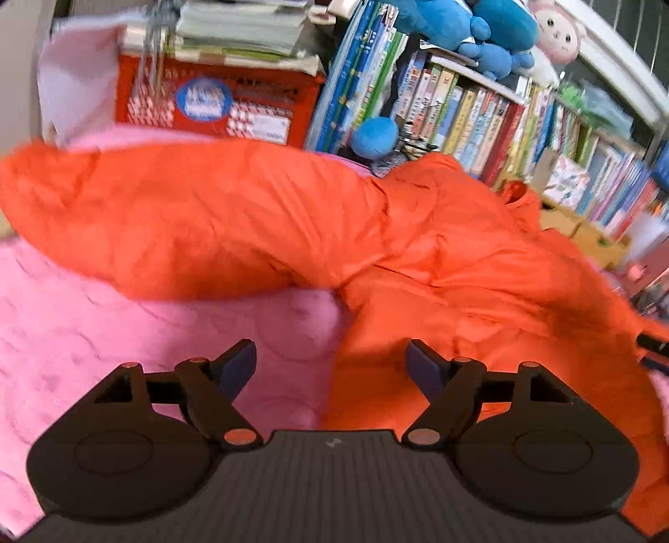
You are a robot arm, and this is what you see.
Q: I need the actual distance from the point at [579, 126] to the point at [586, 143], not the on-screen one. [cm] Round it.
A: Around 4 cm
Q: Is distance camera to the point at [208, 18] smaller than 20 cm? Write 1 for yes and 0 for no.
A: 0
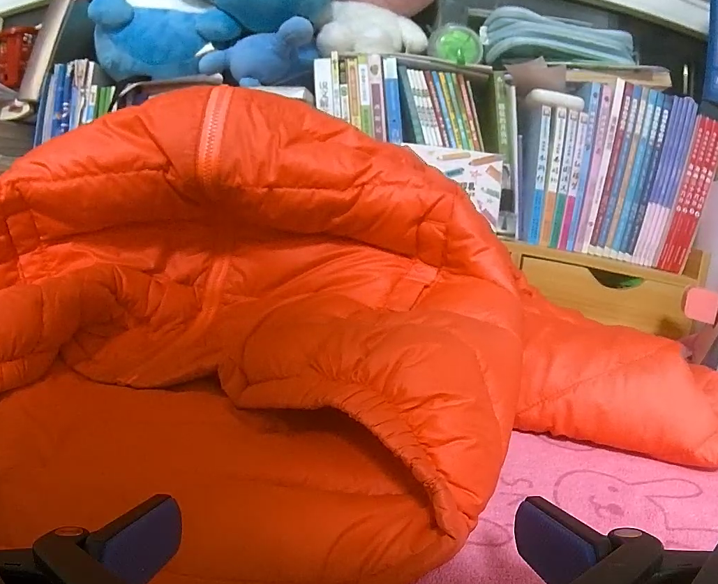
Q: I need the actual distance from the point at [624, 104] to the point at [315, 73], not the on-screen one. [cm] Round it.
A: Around 37 cm
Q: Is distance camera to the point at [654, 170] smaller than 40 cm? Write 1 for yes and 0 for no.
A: 0
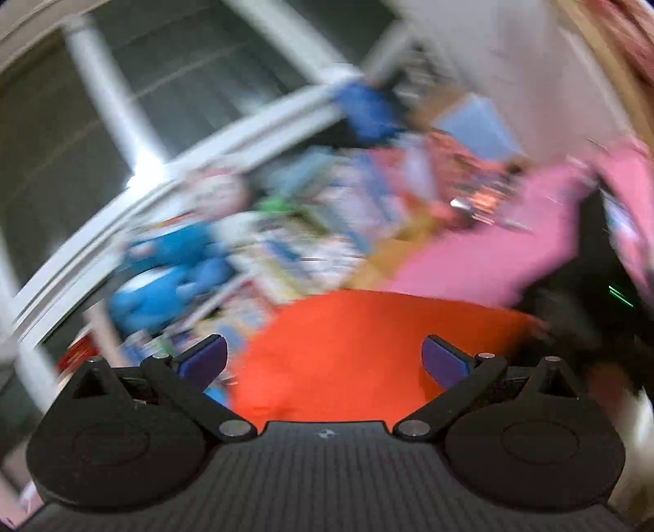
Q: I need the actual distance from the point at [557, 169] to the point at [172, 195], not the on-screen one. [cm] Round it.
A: Around 99 cm
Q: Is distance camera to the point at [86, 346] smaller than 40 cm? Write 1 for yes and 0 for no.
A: 0
